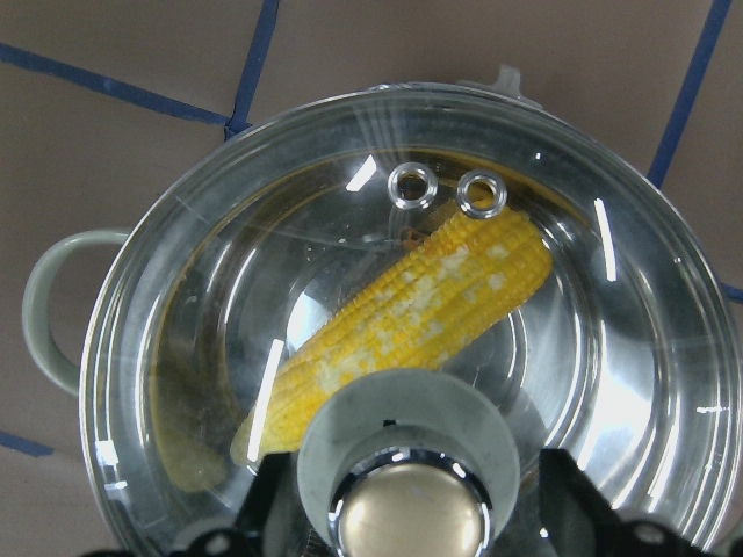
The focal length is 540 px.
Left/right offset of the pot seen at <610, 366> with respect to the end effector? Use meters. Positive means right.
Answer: +0.098
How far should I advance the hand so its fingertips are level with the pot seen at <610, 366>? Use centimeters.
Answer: 9.3
